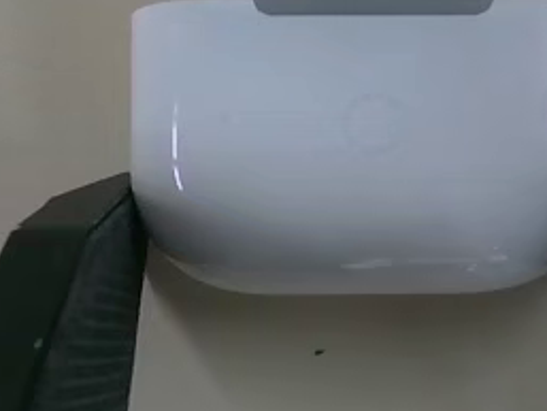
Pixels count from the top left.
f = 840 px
Pixel (x=47, y=62) is at a depth of 10 cm.
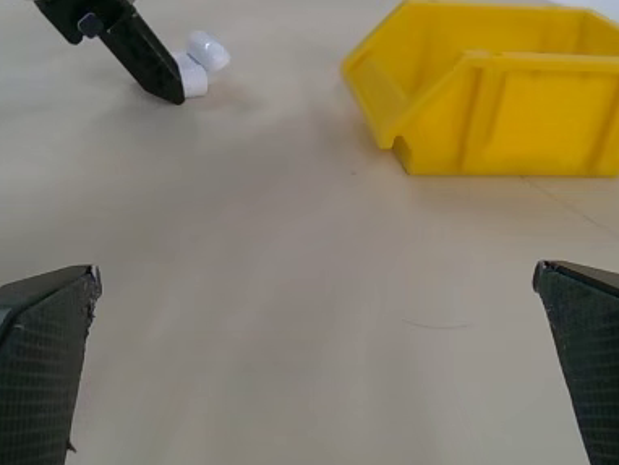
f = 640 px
Pixel (x=569, y=119) is at a depth of 38 cm.
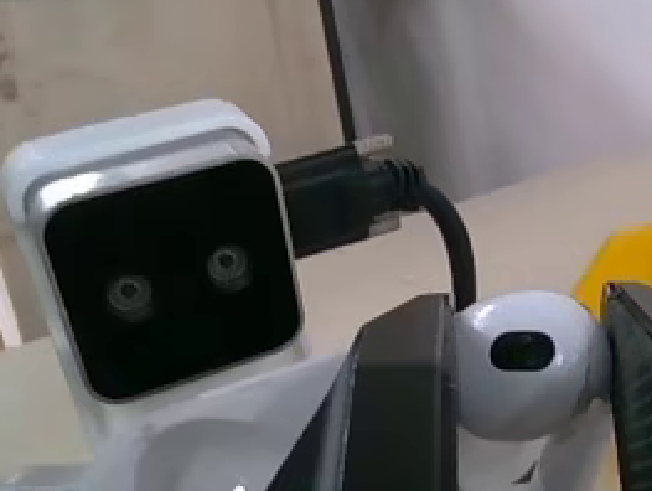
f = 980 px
Pixel (x=157, y=477) is at a depth of 15 cm.
